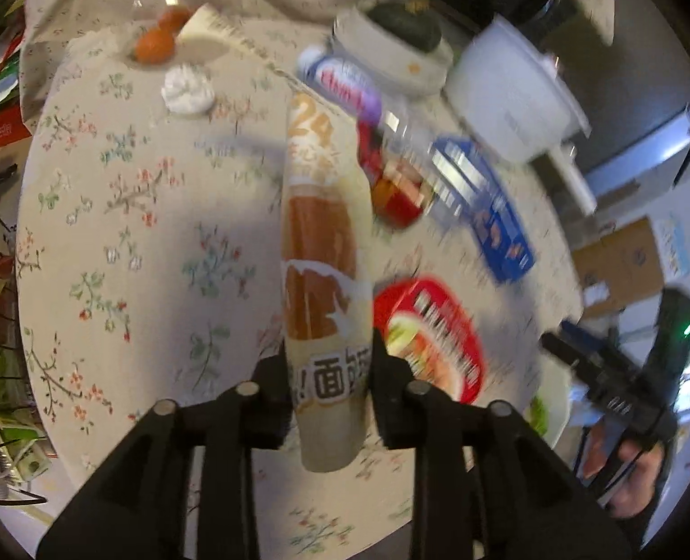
the spot at (292, 383) range from camera: 8.2 centimeters
nearest pick (the spot at (250, 193), the spot at (542, 210)): the spot at (250, 193)
measured depth of the spot at (451, 79): 30.8 centimeters
farther one between the spot at (321, 376) and the spot at (125, 304): the spot at (125, 304)
the spot at (510, 276) depth (from camera): 24.8 centimeters
the spot at (542, 210) to the spot at (292, 383) dist: 51.6 centimeters
